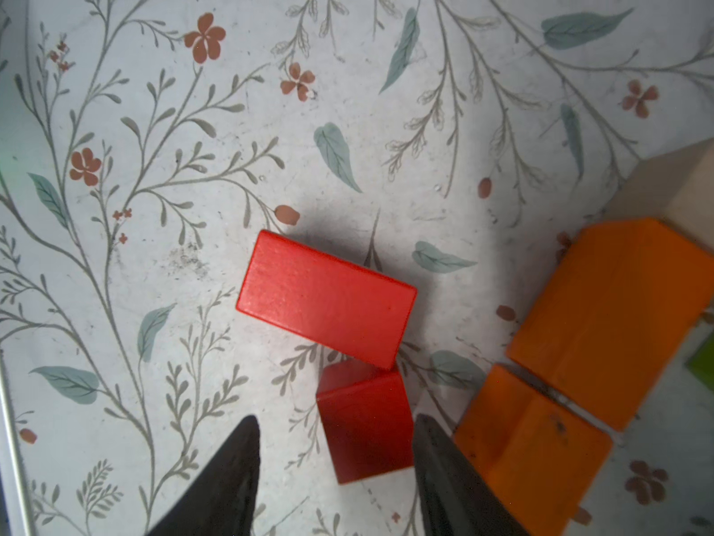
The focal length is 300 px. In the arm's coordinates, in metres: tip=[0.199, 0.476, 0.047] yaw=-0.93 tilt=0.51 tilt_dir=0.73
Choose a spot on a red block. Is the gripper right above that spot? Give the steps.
Red block: at (339, 304)
Where the gripper would land: (342, 425)
Error right in the picture ≈ -0.001 m
Error up in the picture ≈ 0.038 m
Picture right, in the arm's axes = (cos(yaw), sin(yaw)) = (cos(-0.93), sin(-0.93)) = (0.598, -0.802)
Picture up, in the arm's axes = (-sin(yaw), cos(yaw)) = (0.802, 0.598)
Move = error right × picture right + error up × picture up = -0.001 × (0.598, -0.802) + 0.038 × (0.802, 0.598) = (0.030, 0.024) m
New position = tip + move = (0.199, 0.476) + (0.030, 0.024) = (0.229, 0.500) m
Length of the move = √(0.030² + 0.024²) = 0.038 m
Lined up (within 0.02 m)? 0.038 ≥ 0.02, so no
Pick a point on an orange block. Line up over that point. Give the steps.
Orange block: at (536, 451)
Where the gripper would land: (342, 425)
Error right in the picture ≈ 0.064 m
Error up in the picture ≈ -0.006 m
Picture right, in the arm's axes = (cos(yaw), sin(yaw)) = (cos(-0.93), sin(-0.93)) = (0.598, -0.802)
Picture up, in the arm's axes = (-sin(yaw), cos(yaw)) = (0.802, 0.598)
Move = error right × picture right + error up × picture up = 0.064 × (0.598, -0.802) + (-0.006) × (0.802, 0.598) = (0.033, -0.055) m
New position = tip + move = (0.199, 0.476) + (0.033, -0.055) = (0.232, 0.421) m
Length of the move = √(0.033² + (-0.055)²) = 0.064 m
Already lined up (within 0.02 m)? 0.064 ≥ 0.02, so no
